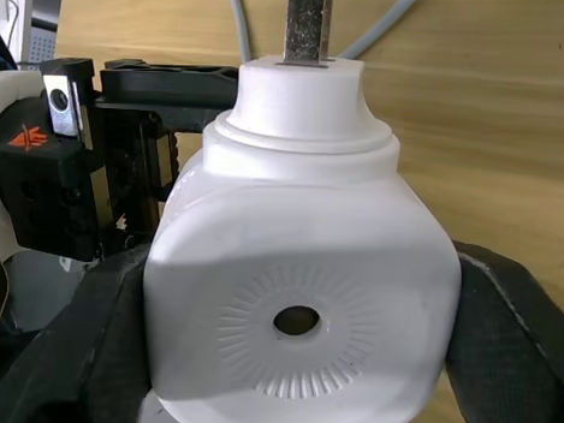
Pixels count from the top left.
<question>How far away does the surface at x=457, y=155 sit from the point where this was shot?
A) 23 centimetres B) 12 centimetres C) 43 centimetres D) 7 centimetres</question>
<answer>A</answer>
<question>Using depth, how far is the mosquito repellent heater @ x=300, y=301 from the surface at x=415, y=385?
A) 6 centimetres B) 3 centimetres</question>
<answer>B</answer>
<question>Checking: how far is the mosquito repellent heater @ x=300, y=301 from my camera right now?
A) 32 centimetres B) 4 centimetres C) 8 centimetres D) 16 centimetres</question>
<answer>C</answer>
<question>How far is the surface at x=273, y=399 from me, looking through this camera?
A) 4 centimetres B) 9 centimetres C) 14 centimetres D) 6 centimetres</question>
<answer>B</answer>
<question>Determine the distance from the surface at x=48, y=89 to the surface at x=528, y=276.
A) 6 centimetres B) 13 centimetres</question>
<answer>B</answer>
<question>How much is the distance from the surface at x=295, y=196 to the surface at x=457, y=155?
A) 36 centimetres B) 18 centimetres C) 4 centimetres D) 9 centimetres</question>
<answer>B</answer>
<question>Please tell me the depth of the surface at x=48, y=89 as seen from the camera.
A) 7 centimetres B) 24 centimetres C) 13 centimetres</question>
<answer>C</answer>
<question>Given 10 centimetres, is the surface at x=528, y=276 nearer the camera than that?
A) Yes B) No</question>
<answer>A</answer>
